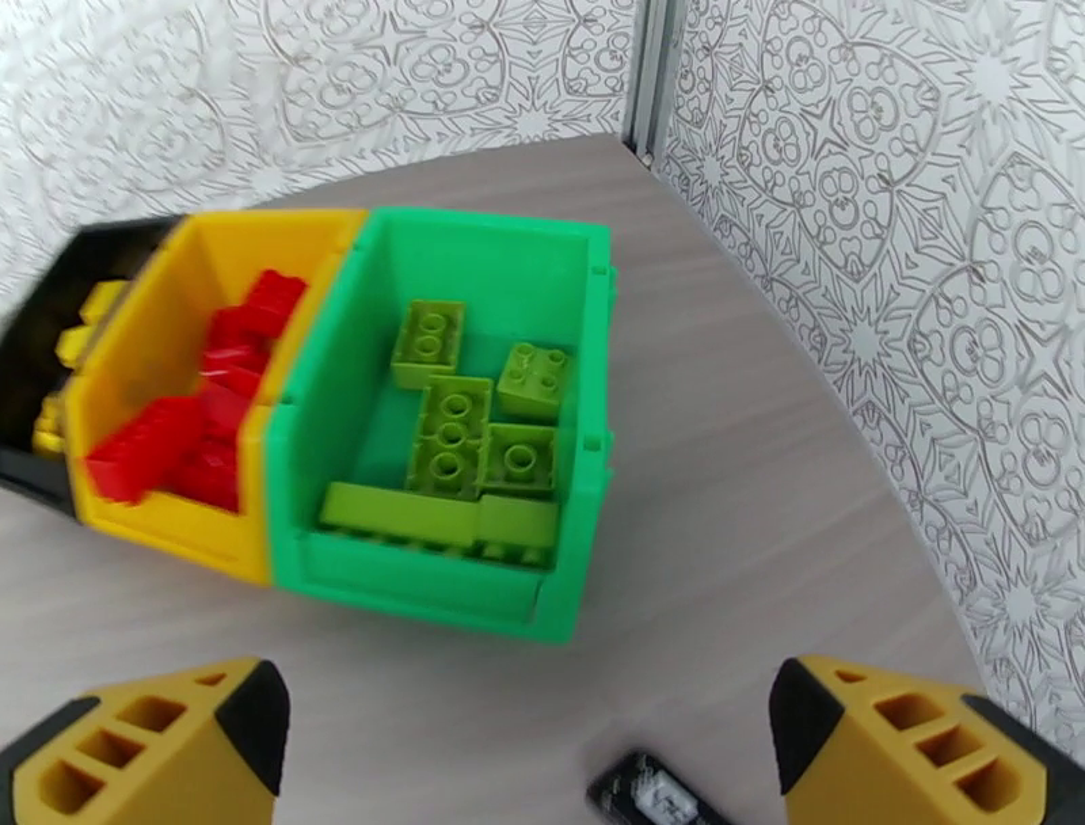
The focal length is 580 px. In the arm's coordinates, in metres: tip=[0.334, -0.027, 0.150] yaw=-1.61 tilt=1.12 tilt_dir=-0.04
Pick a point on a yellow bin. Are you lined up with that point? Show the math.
Yellow bin: at (144, 358)
Going straight down, the gripper lands at: (547, 749)
Error right in the picture ≈ -0.206 m
Error up in the picture ≈ 0.155 m
Picture right, in the arm's axes = (cos(yaw), sin(yaw)) = (cos(-1.61), sin(-1.61)) = (-0.039, -0.999)
Picture up, in the arm's axes = (-sin(yaw), cos(yaw)) = (0.999, -0.039)
Move = error right × picture right + error up × picture up = -0.206 × (-0.039, -0.999) + 0.155 × (0.999, -0.039) = (0.163, 0.200) m
New position = tip + move = (0.334, -0.027) + (0.163, 0.200) = (0.497, 0.173) m
Distance to move = √(0.163² + 0.200²) = 0.258 m
Lined up (within 0.02 m)? 0.258 ≥ 0.02, so no
